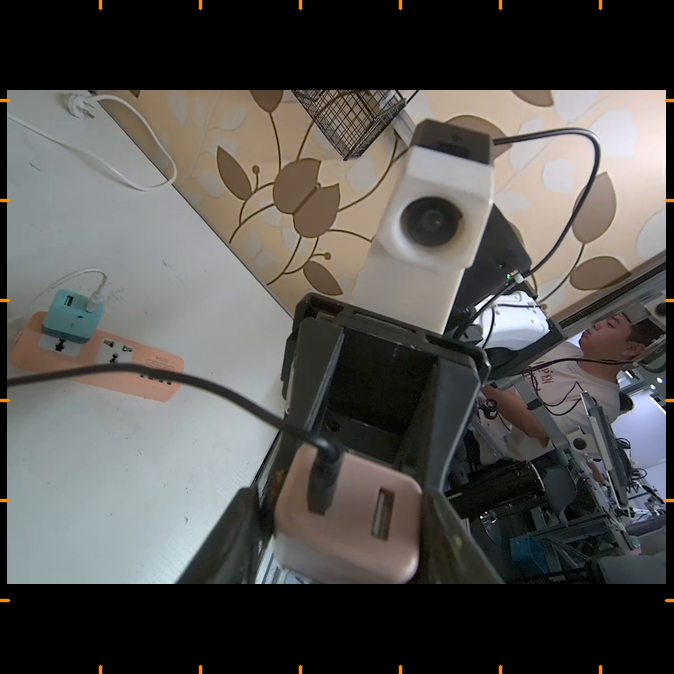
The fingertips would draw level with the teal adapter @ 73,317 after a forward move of 22.5 centimetres.
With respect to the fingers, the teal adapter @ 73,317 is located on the left.
